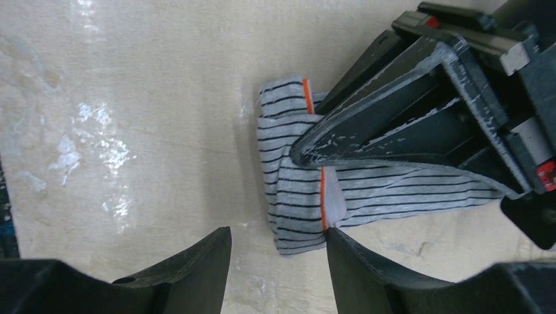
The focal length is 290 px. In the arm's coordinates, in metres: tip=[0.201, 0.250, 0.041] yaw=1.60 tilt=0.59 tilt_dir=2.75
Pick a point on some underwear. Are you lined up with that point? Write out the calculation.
Underwear: pixel (295, 190)
Going straight down, the gripper lands at: (271, 219)
Gap right in the picture ≈ 0.013 m
Gap up in the picture ≈ 0.018 m
Picture right, in the arm's axes = (cos(yaw), sin(yaw)) = (cos(1.60), sin(1.60)) = (-0.029, 1.000)
Picture up, in the arm's axes = (-sin(yaw), cos(yaw)) = (-1.000, -0.029)
Move = gap right · picture right + gap up · picture up = 0.013 · (-0.029, 1.000) + 0.018 · (-1.000, -0.029) = (-0.018, 0.012) m
Target = tip + move = (0.201, 0.250) + (-0.018, 0.012) = (0.183, 0.262) m
Length of the move = √((-0.018)² + 0.012²) = 0.022 m
Lined up (within 0.02 m)? 0.022 ≥ 0.02, so no
